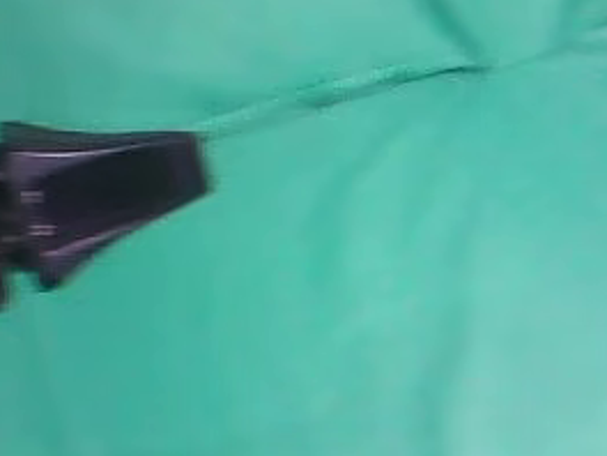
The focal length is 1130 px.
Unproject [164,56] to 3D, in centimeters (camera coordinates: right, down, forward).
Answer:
(-9.5, -11.6, 77.5)

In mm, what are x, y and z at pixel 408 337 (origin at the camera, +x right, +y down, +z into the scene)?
(59, 62, 638)

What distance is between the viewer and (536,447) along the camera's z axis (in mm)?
558

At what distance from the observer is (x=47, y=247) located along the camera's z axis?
409 mm

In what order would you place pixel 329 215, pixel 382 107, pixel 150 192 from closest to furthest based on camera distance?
pixel 150 192, pixel 329 215, pixel 382 107

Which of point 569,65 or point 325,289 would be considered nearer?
point 325,289

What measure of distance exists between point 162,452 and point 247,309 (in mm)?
116

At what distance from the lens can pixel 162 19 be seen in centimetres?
75.6

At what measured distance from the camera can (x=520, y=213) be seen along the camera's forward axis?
71.3 cm

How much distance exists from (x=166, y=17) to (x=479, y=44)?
235mm

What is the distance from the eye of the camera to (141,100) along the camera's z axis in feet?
2.604

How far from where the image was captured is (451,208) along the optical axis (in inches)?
28.70

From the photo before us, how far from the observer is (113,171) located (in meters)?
0.414

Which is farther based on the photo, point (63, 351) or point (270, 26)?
point (270, 26)

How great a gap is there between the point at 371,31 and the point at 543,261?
23.2 cm

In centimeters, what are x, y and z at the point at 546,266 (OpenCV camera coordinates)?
(14.3, 2.3, 66.9)

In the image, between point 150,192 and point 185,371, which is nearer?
point 150,192

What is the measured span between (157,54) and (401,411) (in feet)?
1.041

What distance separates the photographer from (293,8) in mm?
781

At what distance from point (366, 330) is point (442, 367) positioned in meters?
0.055

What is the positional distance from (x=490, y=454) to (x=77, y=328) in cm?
27.5

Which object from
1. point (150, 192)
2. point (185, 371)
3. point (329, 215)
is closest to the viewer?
point (150, 192)

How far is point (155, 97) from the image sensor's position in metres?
0.796
